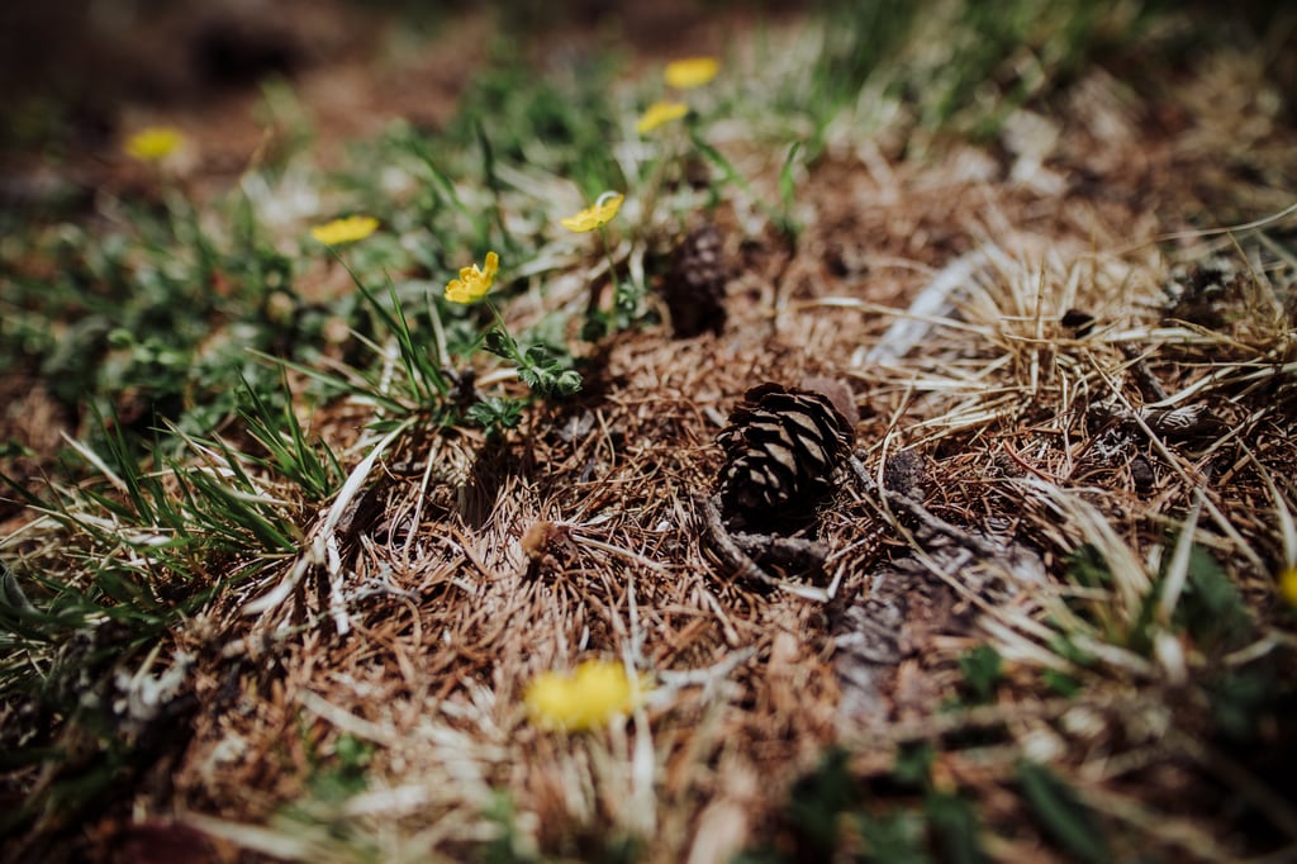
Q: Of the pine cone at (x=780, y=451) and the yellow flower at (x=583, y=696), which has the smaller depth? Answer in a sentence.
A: The pine cone at (x=780, y=451) and the yellow flower at (x=583, y=696) differ in depth, and the closer of them is the yellow flower.
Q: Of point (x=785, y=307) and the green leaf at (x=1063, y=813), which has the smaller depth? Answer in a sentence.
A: Point (x=785, y=307) and the green leaf at (x=1063, y=813) differ in depth, and the closer of them is the green leaf at (x=1063, y=813).
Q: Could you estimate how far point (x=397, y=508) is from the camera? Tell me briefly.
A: The depth of point (x=397, y=508) is 178 millimetres.
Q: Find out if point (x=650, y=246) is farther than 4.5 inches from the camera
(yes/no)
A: yes
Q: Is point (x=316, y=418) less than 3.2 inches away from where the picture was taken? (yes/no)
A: no
